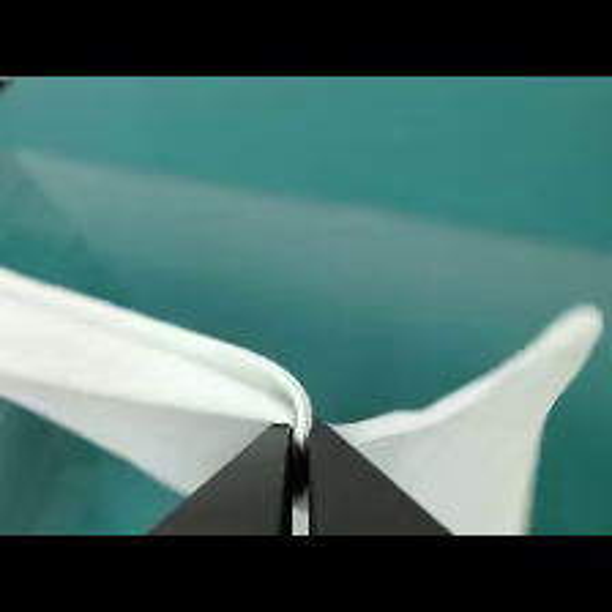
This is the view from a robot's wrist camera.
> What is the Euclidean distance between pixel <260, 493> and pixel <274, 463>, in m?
~0.015 m
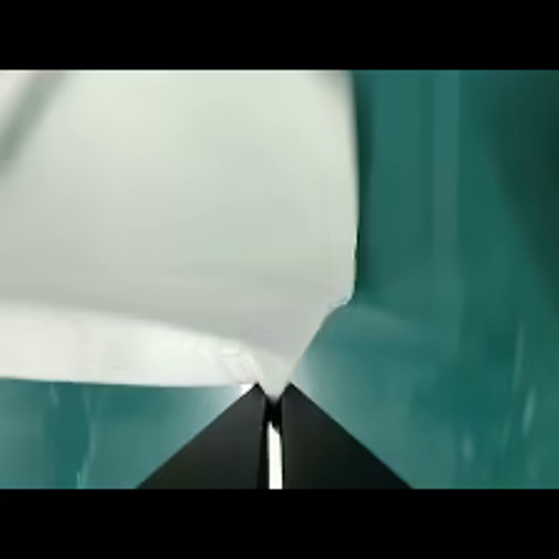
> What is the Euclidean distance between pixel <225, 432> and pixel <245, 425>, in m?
~0.006 m
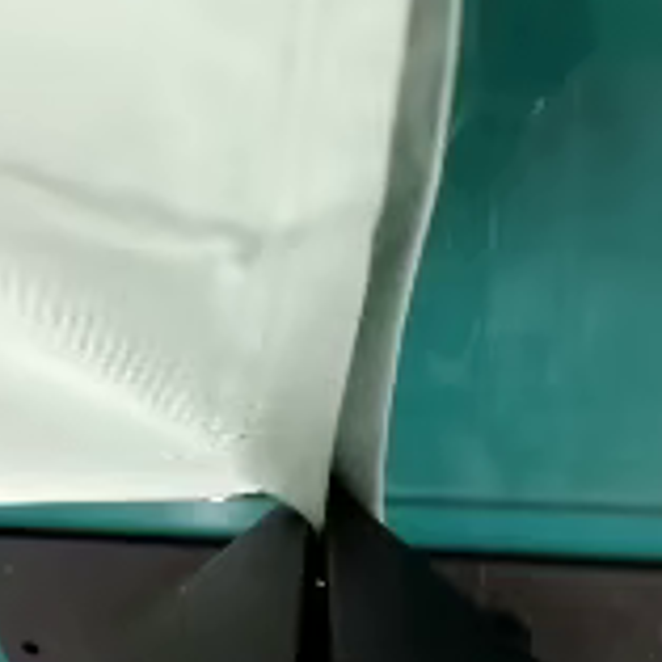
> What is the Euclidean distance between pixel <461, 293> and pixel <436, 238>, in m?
~0.020 m
